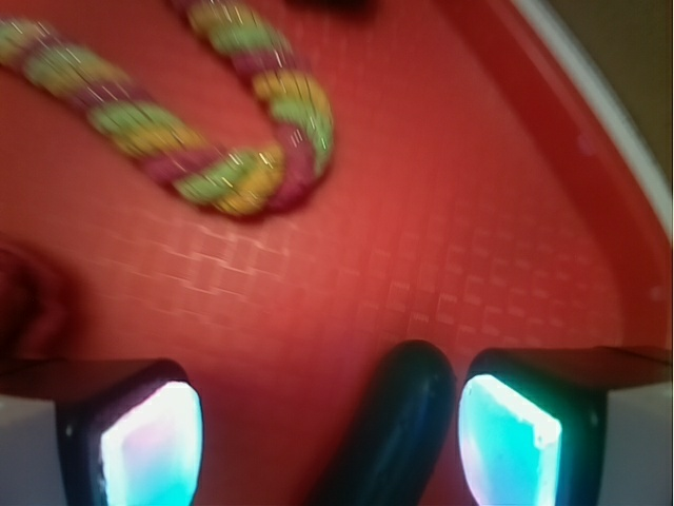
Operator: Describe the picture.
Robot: A gripper's two glowing fingertips are on either side of a dark, rounded, elongated object on a red textured surface, with a multicoloured twisted rope nearby.
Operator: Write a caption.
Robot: Gripper fingers hover over a red surface with a colourful rope and a dark elongated object.
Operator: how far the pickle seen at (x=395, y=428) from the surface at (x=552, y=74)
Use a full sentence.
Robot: In the real scene, the pickle seen at (x=395, y=428) and the surface at (x=552, y=74) are separated by 13.0 centimeters, point to point.
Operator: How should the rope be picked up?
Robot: Pinch it across its thickness near the bend and lift gently, since it is likely to flex.
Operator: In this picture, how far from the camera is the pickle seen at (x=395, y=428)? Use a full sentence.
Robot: From where the picture was taken, the pickle seen at (x=395, y=428) is about 8.6 centimeters away.
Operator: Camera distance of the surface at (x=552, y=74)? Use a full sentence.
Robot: From the viewpoint of this photo, the surface at (x=552, y=74) is 11.6 centimeters away.
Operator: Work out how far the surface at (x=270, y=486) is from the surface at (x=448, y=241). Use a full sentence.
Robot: The estimated distance from the surface at (x=448, y=241) to the surface at (x=270, y=486) is 9.3 centimeters.
